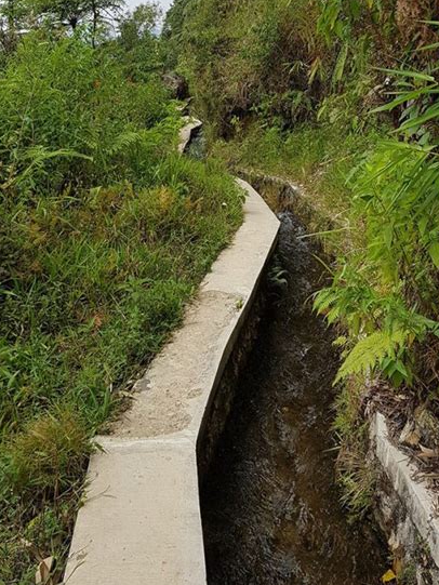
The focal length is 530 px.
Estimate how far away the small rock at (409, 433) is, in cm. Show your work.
Opposite edges: (409, 420), (409, 445)
Physical size ≈ 10.0 cm
Size in pixels = 445 - 420 = 25 px
Distance from the camera = focal length · physical size / size in pixels = 530 · 10.0 / 25 = 212.0 cm
